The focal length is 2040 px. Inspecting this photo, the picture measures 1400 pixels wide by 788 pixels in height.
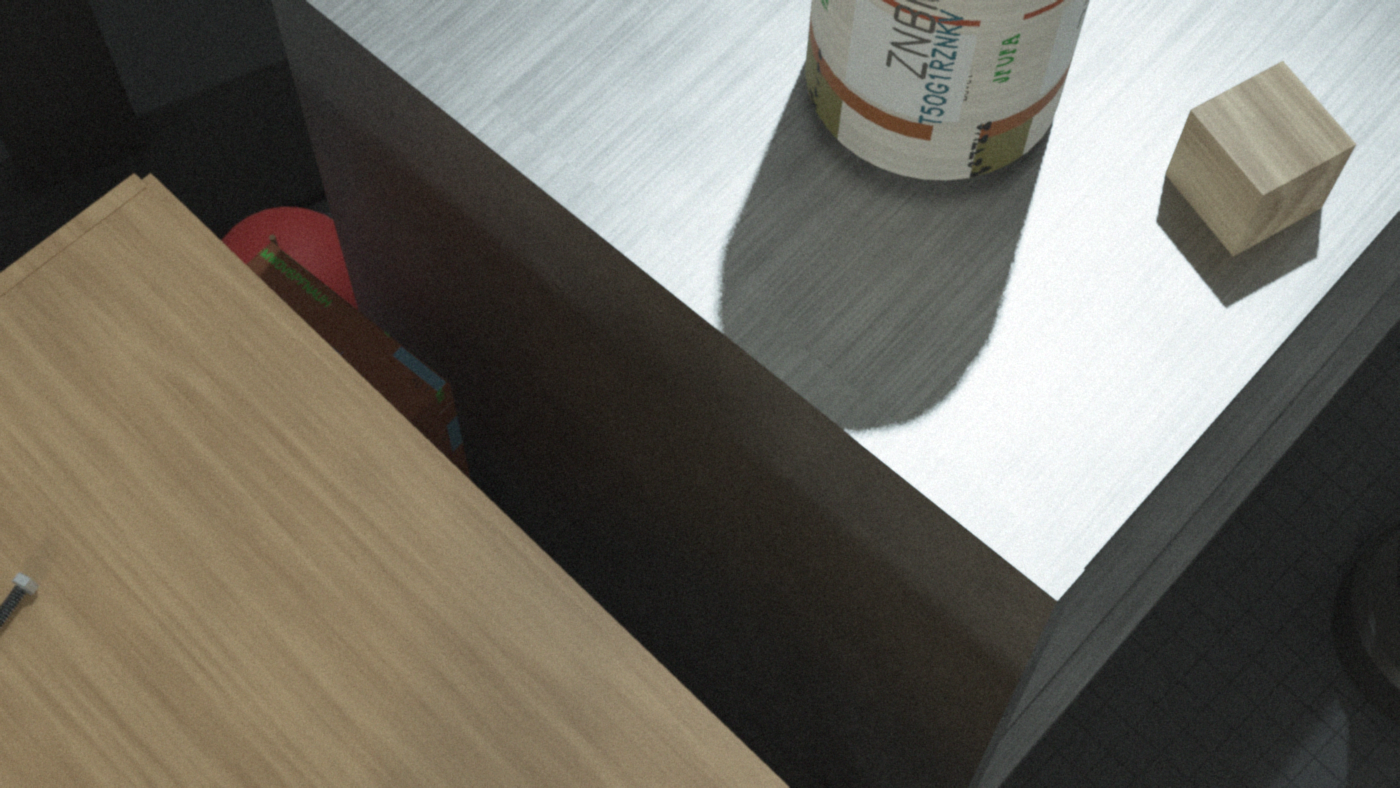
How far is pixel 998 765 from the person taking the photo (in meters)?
0.788

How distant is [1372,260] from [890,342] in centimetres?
26.2

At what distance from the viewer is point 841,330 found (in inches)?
21.68

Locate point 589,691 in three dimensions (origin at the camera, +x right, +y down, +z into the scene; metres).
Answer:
(-0.028, 0.077, 0.525)

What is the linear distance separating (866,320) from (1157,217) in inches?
3.50

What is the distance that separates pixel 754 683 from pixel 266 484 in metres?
0.266

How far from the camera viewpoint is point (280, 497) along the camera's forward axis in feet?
1.797

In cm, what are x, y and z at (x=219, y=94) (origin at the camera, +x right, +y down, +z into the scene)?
(-21.8, -13.6, 92.5)

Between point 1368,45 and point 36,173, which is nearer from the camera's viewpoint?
point 1368,45

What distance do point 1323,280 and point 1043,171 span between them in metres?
0.082

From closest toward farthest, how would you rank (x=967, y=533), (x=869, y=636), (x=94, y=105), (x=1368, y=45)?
(x=967, y=533) < (x=1368, y=45) < (x=869, y=636) < (x=94, y=105)

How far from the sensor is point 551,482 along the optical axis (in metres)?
0.767

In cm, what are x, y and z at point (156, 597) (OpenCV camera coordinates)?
(-14.2, 5.3, 53.5)

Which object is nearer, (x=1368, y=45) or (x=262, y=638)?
(x=262, y=638)

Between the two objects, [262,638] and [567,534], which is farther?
[567,534]

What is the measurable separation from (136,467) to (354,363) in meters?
0.141

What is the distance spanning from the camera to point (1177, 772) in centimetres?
79.9

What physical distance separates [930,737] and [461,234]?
221 millimetres

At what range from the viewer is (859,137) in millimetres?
561

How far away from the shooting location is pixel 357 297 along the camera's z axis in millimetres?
779

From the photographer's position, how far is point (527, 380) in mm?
700

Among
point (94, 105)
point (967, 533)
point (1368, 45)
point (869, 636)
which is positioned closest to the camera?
point (967, 533)

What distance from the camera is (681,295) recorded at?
554mm
